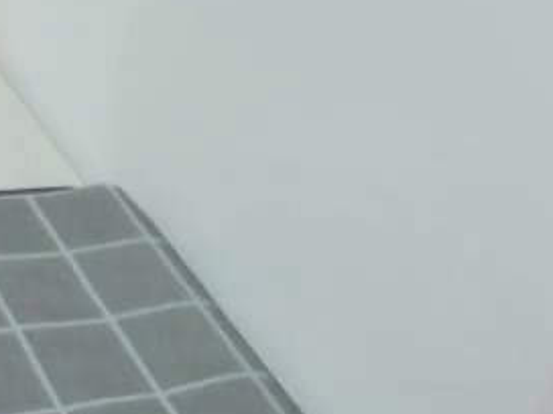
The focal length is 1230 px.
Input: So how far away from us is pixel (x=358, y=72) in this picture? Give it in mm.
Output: around 429 mm
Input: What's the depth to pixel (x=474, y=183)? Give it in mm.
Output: around 385 mm
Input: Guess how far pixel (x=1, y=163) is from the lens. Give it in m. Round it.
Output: around 0.59 m
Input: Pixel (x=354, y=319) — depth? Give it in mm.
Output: around 444 mm
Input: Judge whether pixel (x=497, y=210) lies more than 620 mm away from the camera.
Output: no
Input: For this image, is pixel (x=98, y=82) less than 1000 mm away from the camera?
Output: yes
